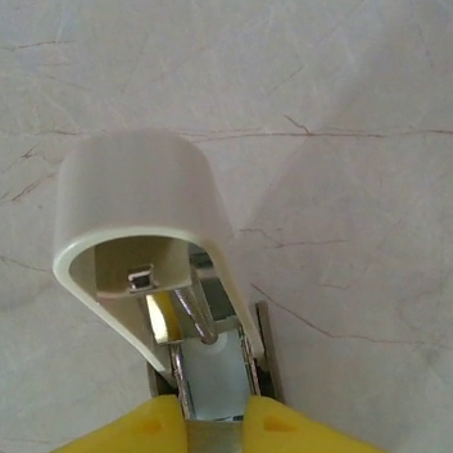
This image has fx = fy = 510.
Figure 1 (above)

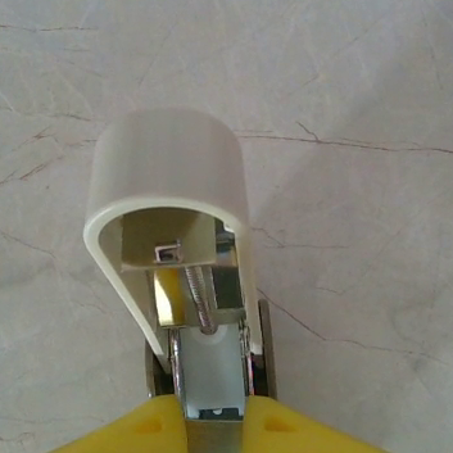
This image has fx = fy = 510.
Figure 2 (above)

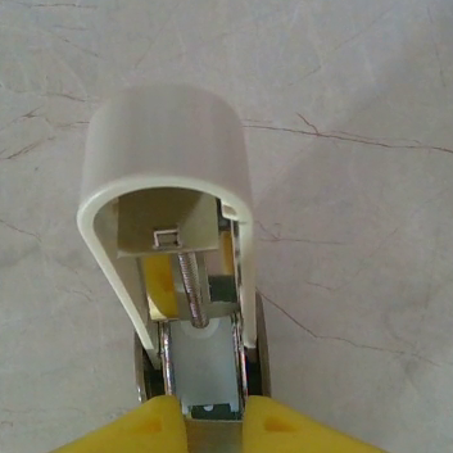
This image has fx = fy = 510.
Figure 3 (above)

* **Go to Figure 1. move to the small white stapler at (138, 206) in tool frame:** left 0.9 cm, up 5.0 cm and back 1.4 cm
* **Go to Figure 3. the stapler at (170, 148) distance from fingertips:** 5.7 cm
